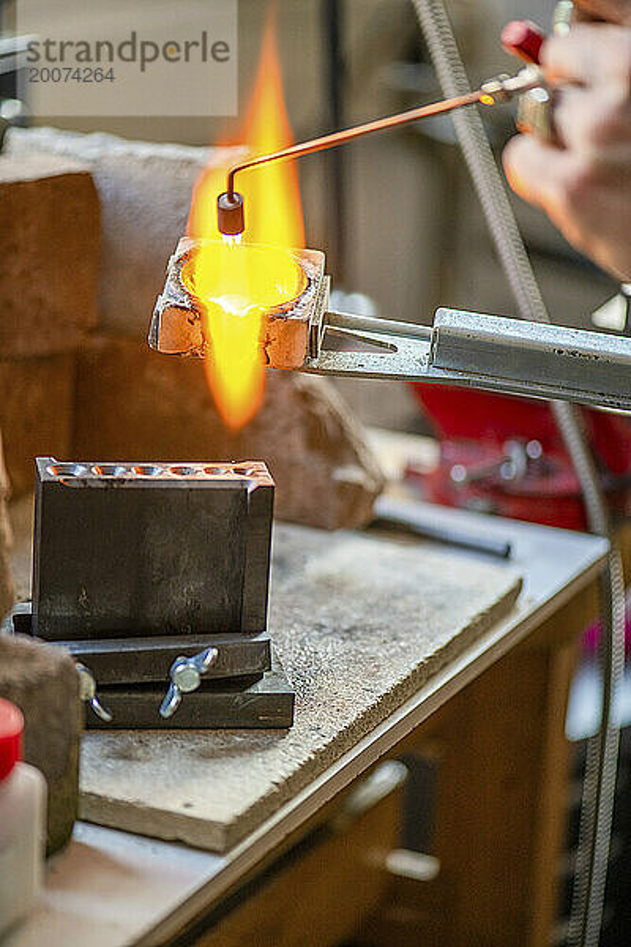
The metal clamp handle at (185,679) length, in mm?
37
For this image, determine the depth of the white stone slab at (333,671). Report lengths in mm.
1001
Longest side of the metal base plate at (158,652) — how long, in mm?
118
